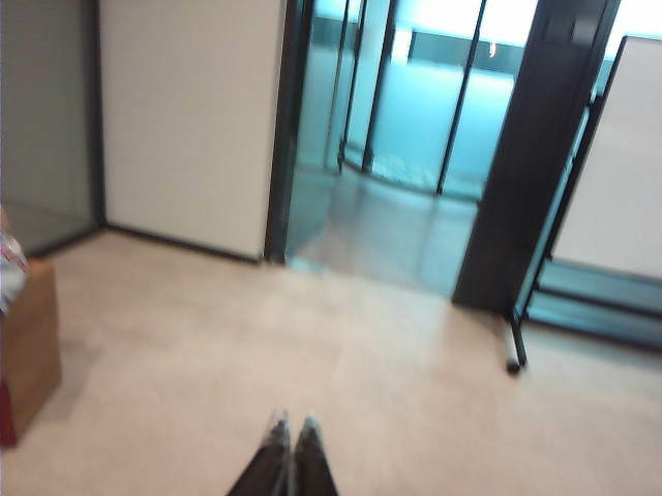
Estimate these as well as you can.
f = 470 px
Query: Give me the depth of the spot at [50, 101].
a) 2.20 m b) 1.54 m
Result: a
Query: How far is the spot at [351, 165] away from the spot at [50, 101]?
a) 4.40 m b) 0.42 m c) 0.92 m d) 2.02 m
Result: d
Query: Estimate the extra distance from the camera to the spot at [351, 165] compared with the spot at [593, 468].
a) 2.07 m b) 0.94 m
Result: a
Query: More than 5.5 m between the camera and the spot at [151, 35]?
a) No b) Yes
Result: a
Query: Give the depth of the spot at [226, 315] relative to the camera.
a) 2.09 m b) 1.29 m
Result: a
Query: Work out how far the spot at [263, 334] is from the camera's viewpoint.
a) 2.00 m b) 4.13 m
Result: a
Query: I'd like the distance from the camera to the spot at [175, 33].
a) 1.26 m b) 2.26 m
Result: b
